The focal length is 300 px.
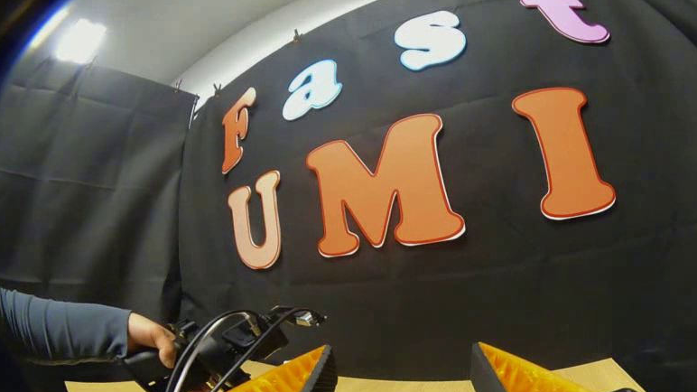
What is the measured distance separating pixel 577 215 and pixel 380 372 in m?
0.598

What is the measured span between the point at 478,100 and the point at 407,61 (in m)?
0.238

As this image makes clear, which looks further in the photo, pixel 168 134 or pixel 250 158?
pixel 168 134

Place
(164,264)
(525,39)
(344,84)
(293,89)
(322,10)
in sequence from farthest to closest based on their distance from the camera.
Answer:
(322,10) → (164,264) → (293,89) → (344,84) → (525,39)

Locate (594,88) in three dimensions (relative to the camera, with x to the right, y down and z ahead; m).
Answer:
(0.469, -0.268, 0.385)

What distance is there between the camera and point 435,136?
57.5 cm

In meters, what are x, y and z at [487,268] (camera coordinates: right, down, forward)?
(0.257, 0.153, 0.483)

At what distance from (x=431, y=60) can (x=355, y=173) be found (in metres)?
0.367

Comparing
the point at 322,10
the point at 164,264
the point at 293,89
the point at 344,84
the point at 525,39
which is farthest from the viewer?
the point at 322,10

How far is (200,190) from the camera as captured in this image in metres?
1.119

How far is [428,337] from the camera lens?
53.1cm

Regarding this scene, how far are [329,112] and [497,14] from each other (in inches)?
21.59

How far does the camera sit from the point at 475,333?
47.8cm

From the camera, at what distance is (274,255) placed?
2.669ft

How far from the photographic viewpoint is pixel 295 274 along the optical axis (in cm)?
75.7

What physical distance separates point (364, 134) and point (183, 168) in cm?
97.3

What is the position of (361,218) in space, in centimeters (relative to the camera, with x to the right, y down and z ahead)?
(2.9, 5.6, 65.1)

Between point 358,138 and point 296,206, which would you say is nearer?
point 358,138

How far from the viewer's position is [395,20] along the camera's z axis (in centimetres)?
71.9

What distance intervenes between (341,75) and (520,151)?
556mm

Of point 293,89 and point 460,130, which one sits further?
point 293,89

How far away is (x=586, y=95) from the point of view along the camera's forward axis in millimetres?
397

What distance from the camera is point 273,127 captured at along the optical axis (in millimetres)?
919
